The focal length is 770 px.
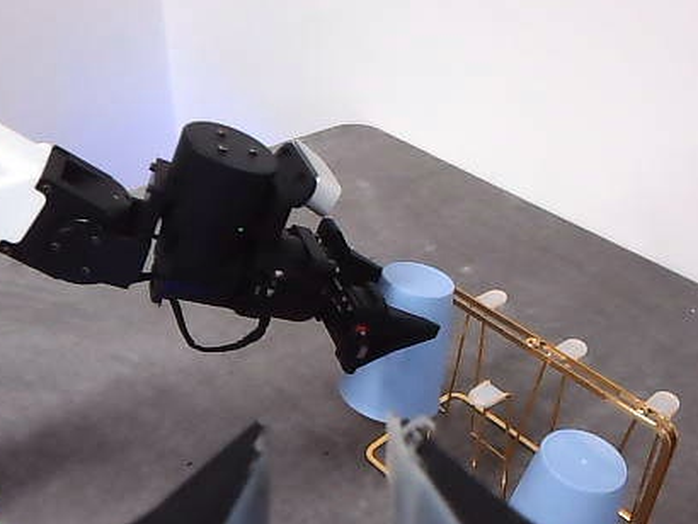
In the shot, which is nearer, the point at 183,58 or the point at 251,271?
the point at 251,271

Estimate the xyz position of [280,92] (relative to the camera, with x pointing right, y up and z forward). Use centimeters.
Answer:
(-12.3, 30.1, 137.6)

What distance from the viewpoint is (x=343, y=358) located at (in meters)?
0.51

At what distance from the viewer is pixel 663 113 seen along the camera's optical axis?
88.3 cm

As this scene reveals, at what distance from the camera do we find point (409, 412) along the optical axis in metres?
0.58

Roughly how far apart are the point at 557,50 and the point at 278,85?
0.57 m

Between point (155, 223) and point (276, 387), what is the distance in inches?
12.92

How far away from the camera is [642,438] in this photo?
70.7cm

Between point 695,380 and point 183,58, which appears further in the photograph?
point 183,58

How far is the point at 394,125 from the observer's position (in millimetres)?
1204

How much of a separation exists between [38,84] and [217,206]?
1.12 metres

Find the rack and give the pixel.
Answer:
(644,467)

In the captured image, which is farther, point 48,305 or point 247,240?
point 48,305

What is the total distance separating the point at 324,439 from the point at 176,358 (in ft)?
0.60

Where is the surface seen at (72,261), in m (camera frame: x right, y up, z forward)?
(-0.159, 0.000, 0.441)

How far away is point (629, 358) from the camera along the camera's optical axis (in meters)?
0.80

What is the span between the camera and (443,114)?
112.6 cm

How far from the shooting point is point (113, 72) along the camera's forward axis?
4.884ft
